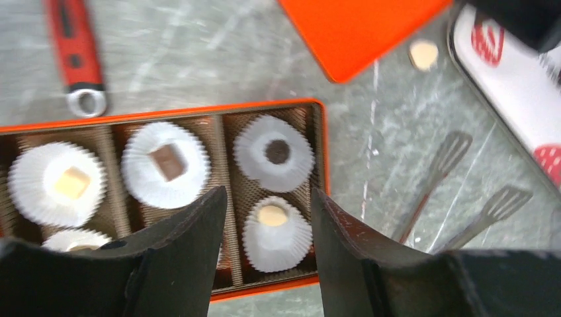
Right or left: which way to slide the gripper toward the white strawberry tray at (515, 74)?
right
depth of the white strawberry tray at (515, 74)
Report lengths in millimetres. Leave out the unit.
368
Which one's nearer to the gripper jaws — the orange lid at (351, 30) or the chocolate at (277, 151)?
chocolate
